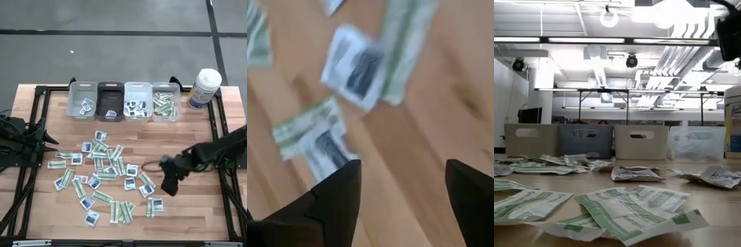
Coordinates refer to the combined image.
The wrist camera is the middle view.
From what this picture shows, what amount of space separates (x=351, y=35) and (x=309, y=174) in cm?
13.0

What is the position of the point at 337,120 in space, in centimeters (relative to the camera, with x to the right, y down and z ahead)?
(-2.7, -0.3, 20.3)

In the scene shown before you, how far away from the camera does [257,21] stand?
22.6 centimetres

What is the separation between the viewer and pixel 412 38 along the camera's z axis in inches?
6.57

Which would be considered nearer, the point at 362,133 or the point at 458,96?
the point at 458,96

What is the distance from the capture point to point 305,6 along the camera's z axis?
0.666 ft

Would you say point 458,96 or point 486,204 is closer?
point 486,204

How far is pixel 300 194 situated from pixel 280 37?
0.485 ft

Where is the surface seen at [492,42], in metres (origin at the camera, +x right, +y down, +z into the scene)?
(0.078, -0.052, 0.148)

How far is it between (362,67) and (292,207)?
138 mm

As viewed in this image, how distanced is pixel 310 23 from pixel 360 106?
3.25 inches

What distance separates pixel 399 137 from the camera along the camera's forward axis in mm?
183

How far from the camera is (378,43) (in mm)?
178

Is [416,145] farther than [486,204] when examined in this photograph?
Yes

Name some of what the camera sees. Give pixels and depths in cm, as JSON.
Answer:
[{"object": "white packet", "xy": [354, 68], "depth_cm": 18.8}]

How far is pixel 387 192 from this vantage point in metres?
0.194

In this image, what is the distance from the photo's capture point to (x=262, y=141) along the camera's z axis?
0.247 meters

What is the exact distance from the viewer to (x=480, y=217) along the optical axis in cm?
7.3
